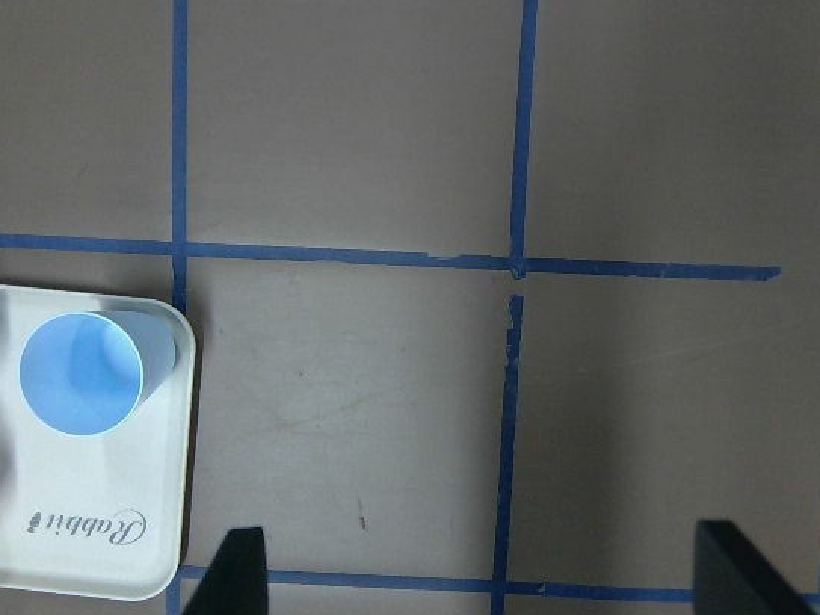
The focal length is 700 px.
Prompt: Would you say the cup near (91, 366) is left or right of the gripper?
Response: Left.

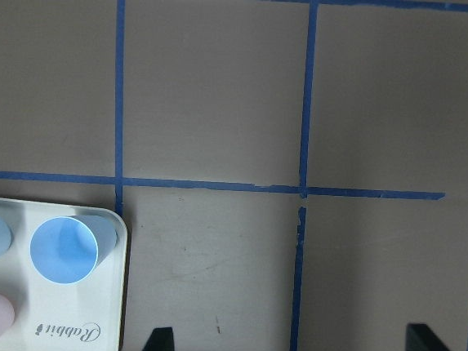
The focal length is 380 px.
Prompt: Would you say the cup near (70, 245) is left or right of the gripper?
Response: Left.

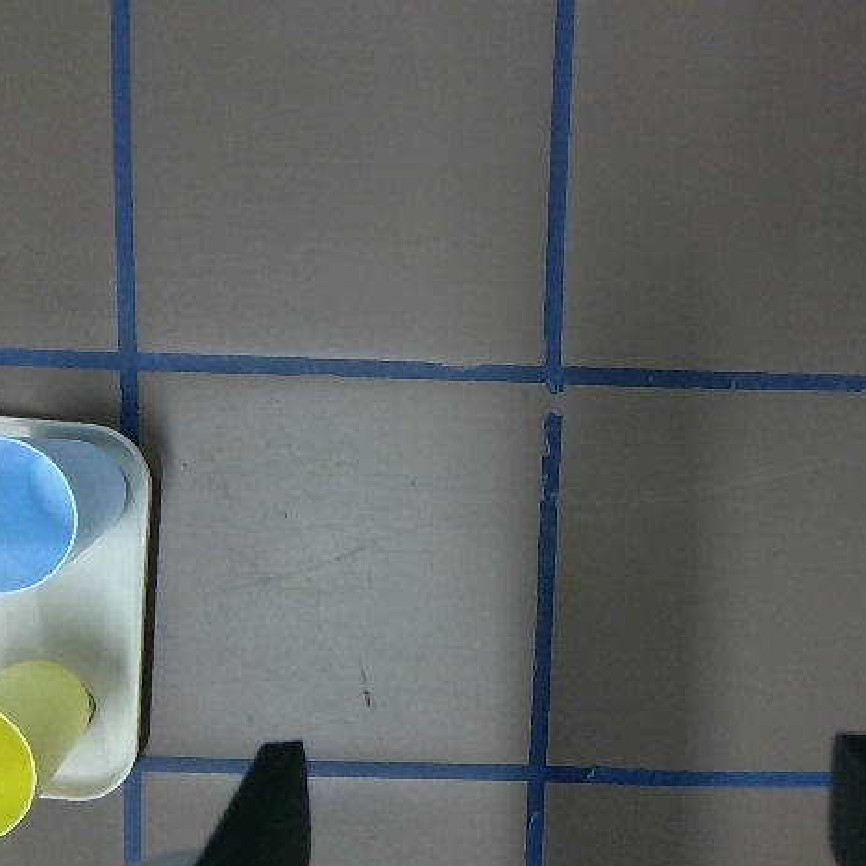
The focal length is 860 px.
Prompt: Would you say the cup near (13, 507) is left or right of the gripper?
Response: Left.

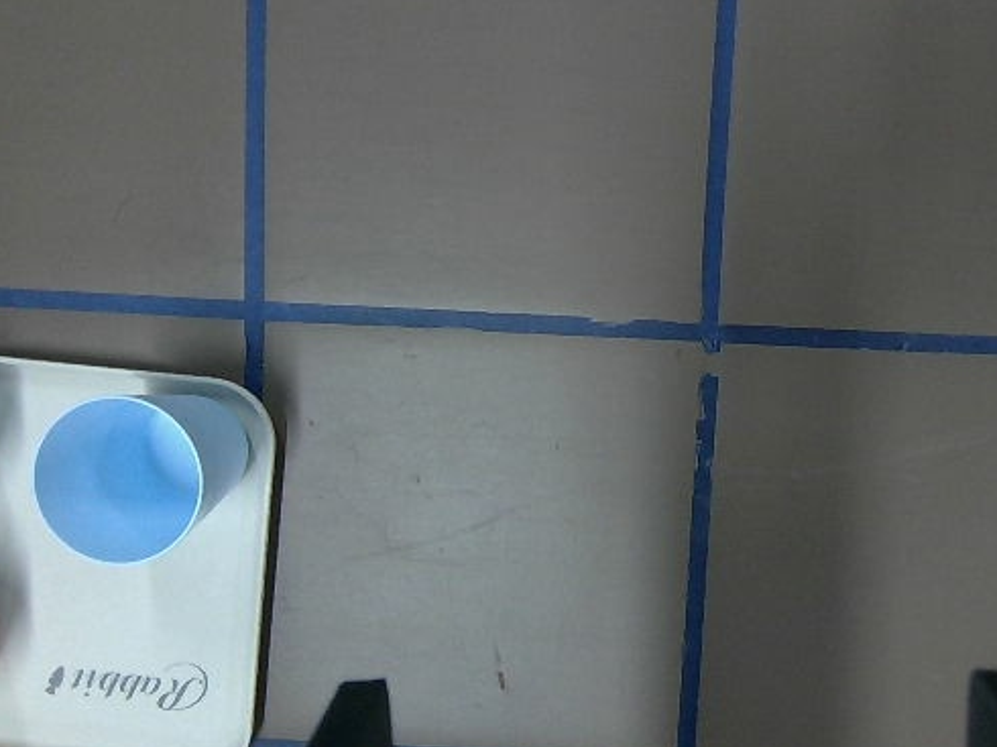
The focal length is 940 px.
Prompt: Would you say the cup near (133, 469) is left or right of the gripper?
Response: Left.

